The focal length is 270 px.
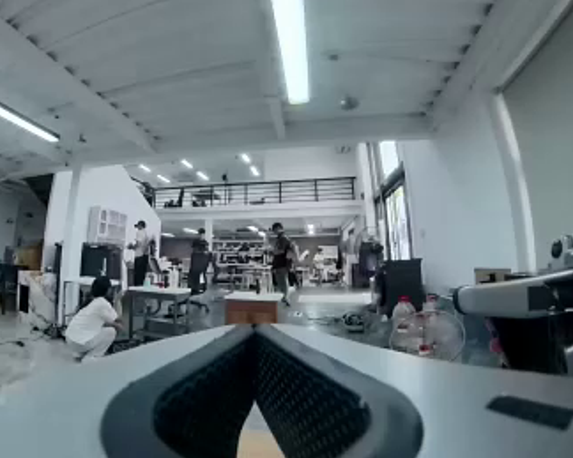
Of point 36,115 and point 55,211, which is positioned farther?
point 55,211

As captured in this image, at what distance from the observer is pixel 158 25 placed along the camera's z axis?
60.23 inches

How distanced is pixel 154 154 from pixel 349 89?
284.0cm

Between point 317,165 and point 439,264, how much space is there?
381.3 cm

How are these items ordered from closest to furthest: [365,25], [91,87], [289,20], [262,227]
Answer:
[289,20]
[365,25]
[91,87]
[262,227]

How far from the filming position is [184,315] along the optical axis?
3.38 metres

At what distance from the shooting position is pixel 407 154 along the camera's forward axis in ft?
14.23

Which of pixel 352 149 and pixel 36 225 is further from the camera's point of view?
pixel 352 149

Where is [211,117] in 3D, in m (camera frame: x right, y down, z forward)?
(-0.931, -1.399, 3.057)

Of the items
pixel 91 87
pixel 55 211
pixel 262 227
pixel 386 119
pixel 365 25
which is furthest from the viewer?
pixel 262 227

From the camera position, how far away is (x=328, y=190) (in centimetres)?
636.7

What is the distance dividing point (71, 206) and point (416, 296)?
5321mm

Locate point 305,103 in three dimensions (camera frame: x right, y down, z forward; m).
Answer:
(0.241, -1.447, 2.882)

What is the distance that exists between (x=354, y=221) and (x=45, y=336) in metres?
6.50

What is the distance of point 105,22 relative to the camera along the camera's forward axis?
1371 millimetres

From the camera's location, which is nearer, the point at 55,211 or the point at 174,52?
the point at 174,52

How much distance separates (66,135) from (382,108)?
451.1 cm

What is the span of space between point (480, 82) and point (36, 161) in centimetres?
655.8

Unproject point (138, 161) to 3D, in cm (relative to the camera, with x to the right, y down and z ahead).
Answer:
(-228.9, -101.6, 364.9)

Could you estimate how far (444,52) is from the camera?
2002 mm

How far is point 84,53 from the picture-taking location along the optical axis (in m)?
1.63

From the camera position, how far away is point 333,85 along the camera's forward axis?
100.45 inches

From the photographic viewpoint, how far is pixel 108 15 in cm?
131.6
